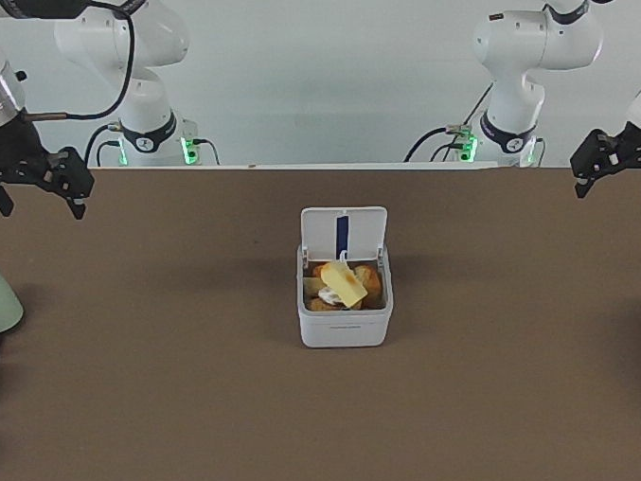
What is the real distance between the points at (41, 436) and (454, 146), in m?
1.097
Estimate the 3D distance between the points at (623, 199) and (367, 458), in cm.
77.8
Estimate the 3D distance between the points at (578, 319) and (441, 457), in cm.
36.8
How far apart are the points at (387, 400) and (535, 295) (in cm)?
34.7
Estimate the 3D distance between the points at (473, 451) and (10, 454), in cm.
70.1
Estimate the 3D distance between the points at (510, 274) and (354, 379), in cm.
37.0
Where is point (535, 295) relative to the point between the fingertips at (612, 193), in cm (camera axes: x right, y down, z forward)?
0.1, 14.3, 29.1
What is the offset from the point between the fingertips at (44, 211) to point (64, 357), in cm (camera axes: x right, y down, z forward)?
-8.1, 21.6, 23.4
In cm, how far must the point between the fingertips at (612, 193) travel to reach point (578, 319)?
32.9
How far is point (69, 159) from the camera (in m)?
0.654
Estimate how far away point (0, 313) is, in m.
0.958
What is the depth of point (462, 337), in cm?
101.0
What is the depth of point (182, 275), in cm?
107.3
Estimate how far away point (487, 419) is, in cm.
92.2
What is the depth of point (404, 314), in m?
1.032
